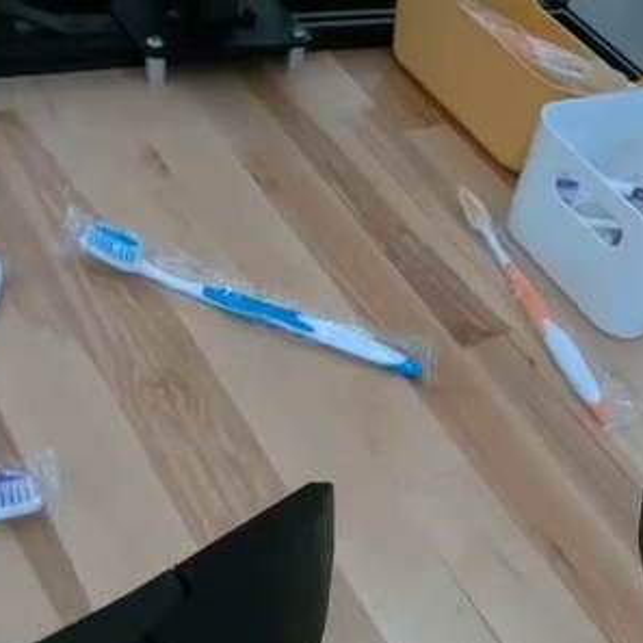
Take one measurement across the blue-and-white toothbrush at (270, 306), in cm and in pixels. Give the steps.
Actual size ≈ 18.2 cm
Edges: (81, 234), (422, 365)
Apparent size = √((422 − 81)² + (365 − 234)²) = 365 px
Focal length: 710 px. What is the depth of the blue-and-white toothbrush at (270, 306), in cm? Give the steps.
Depth = focal length × actual size ÷ apparent size = 710 × 18.2 ÷ 365 = 35.4 cm
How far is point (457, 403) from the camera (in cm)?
37.1
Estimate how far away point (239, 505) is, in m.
0.301
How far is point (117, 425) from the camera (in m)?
0.307
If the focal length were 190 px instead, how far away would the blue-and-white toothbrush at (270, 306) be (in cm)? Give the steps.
Depth = focal length × actual size ÷ apparent size = 190 × 18.2 ÷ 365 = 9.5 cm
